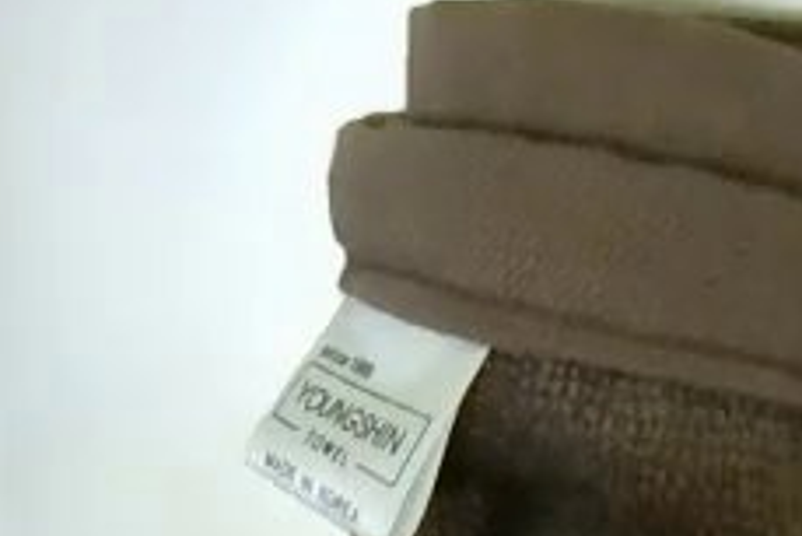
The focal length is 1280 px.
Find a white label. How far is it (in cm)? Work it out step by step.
Location: (351, 439)
Opposite edges: (319, 511), (411, 326)
Apparent size = sqrt((411 - 319)^2 + (511 - 326)^2) = 207 px
Physical size: about 2.0 cm
Distance from the camera = focal length * physical size / apparent size = 1280 * 2.0 / 207 = 12.4 cm
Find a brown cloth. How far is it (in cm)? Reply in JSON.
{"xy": [733, 250], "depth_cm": 11.0}
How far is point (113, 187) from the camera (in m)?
0.185
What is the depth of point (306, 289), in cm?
18.2
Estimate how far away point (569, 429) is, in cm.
11.6
